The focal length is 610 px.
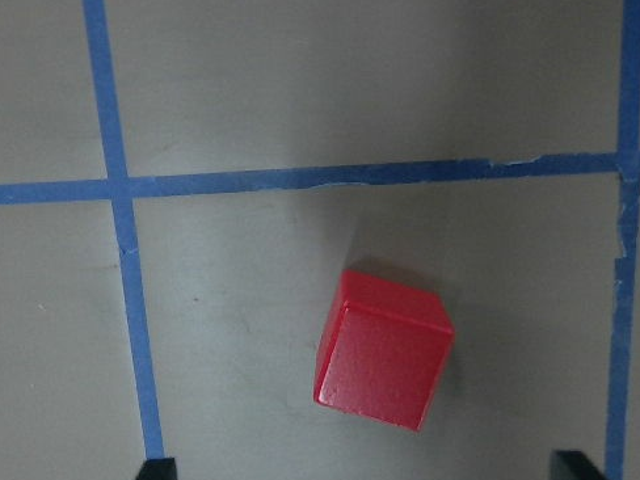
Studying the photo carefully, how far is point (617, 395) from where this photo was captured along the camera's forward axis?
304 millimetres

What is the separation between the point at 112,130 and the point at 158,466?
7.36 inches

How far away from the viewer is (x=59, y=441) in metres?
0.321

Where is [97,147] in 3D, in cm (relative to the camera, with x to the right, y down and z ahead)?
(-10.4, -4.3, 28.5)

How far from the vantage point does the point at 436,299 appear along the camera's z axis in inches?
11.30

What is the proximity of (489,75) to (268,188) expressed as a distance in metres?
0.112

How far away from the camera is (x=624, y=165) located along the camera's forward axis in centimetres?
27.9

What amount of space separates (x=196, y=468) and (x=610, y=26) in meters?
0.293

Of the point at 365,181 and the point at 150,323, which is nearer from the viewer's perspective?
the point at 365,181

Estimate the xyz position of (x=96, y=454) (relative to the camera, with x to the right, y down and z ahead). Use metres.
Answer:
(-0.120, 0.115, 0.322)

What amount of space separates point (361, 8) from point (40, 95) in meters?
0.152

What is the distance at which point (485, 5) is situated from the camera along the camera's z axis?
10.44 inches

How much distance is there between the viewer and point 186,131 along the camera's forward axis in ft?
0.923

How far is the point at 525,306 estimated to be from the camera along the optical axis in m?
0.295

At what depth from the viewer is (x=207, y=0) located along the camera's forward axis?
268 mm

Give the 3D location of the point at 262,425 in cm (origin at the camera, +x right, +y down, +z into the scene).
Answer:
(-3.0, 9.7, 31.5)

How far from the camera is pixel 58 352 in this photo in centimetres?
30.9

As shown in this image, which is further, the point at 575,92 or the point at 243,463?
the point at 243,463

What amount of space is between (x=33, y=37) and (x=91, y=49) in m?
0.027

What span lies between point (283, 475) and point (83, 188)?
0.590 feet
